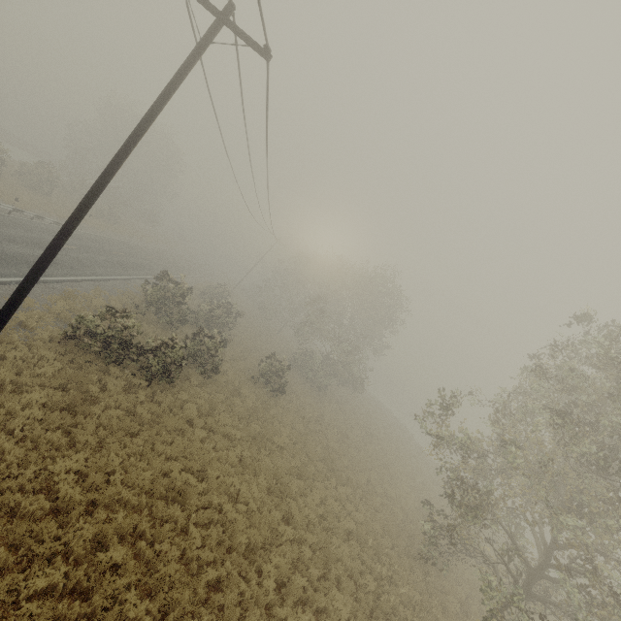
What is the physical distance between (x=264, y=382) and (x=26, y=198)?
25796 millimetres

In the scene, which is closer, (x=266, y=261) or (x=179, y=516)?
(x=179, y=516)

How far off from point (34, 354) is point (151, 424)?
492 centimetres

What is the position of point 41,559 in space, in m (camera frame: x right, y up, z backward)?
(-5.63, -5.21, -6.50)

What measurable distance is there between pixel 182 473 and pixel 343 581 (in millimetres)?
7070

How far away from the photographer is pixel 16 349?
11328mm

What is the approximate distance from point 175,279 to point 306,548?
16906mm

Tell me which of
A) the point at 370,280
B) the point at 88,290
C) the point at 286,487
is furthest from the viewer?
the point at 370,280

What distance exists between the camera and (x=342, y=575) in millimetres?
11469

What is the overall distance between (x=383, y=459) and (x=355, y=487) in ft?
30.0

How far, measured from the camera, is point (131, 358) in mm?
14953

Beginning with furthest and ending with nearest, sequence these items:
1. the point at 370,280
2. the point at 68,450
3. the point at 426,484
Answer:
the point at 370,280
the point at 426,484
the point at 68,450

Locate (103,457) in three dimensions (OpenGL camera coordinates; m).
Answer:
(-6.07, -4.31, -9.09)

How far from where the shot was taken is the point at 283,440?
17656 millimetres

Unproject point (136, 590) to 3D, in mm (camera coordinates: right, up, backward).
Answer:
(-3841, -6174, -6848)

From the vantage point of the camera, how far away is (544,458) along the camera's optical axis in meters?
10.6

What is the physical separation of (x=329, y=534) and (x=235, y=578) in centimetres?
590

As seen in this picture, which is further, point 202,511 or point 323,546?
point 323,546

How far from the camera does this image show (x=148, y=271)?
3153 cm

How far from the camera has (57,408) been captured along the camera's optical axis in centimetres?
999

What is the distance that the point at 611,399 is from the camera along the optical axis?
29.8 feet

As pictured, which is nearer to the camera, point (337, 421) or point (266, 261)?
point (337, 421)
